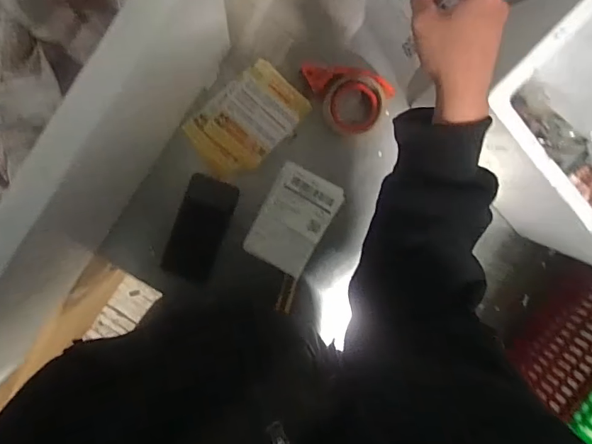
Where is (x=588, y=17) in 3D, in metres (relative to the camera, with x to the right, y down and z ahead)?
(0.311, -0.217, 0.469)

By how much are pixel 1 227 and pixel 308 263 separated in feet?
1.454

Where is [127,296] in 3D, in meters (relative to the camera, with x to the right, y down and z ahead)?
(-0.595, 0.262, 1.559)

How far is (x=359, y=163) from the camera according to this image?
0.698 meters

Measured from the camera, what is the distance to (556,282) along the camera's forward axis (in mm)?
737

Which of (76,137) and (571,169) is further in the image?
(571,169)

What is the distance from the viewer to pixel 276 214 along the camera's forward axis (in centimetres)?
70.6

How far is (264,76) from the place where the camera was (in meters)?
0.671

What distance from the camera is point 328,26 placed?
677 millimetres

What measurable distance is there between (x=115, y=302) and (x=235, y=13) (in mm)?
1210

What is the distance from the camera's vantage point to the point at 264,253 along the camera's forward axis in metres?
0.706

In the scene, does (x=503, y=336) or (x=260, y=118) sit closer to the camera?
(x=260, y=118)

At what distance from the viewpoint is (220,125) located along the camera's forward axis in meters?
0.679

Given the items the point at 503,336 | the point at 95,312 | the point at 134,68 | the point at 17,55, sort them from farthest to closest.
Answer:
the point at 95,312
the point at 503,336
the point at 17,55
the point at 134,68

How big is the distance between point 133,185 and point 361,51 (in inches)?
15.78

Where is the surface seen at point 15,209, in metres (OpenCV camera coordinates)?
(-0.223, -0.010, 0.352)

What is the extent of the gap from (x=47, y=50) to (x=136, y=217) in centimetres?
28.5

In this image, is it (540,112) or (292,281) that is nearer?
(540,112)

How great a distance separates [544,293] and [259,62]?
59.8cm

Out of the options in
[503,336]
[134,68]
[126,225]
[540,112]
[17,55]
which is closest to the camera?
[134,68]

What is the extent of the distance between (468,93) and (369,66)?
32.9 cm

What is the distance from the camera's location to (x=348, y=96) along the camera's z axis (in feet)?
2.337

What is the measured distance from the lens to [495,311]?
30.34 inches
